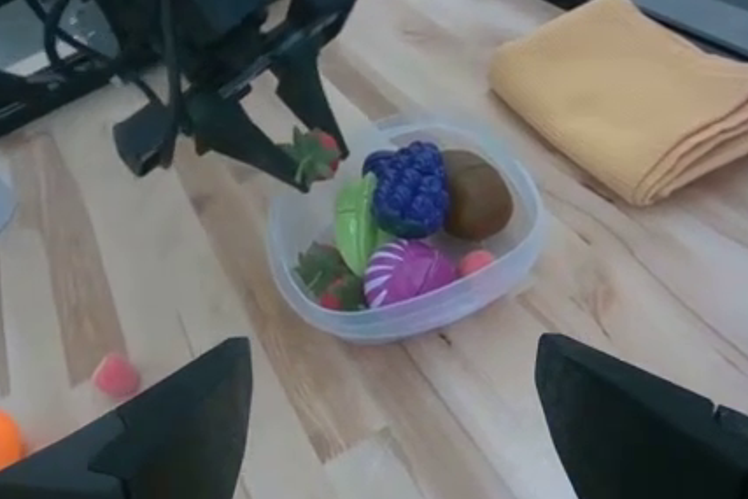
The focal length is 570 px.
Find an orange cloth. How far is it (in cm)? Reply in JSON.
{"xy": [649, 107], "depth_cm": 40.1}
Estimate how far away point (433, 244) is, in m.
0.386
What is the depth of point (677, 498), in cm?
6.8
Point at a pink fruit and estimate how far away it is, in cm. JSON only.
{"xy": [412, 270], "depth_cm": 33.0}
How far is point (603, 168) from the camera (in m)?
0.391
